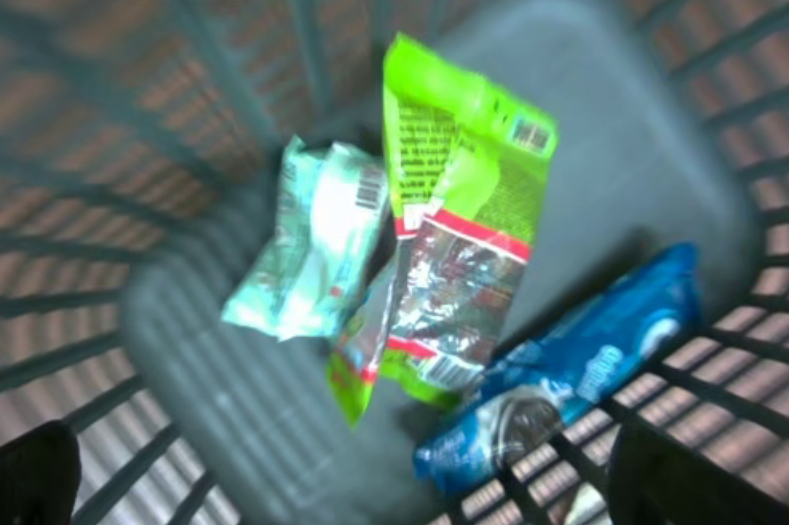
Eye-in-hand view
If the blue packet @ (566, 369) stays put and the small barcode label @ (371, 181) is nudged so they touch, which way is the small barcode label @ (371, 181) nudged, right or left, as the camera sees it?

right

If the small barcode label @ (371, 181) were pushed sideways until it fit snugly against the blue packet @ (566, 369), which way would it travel in the photo, left or right?

right

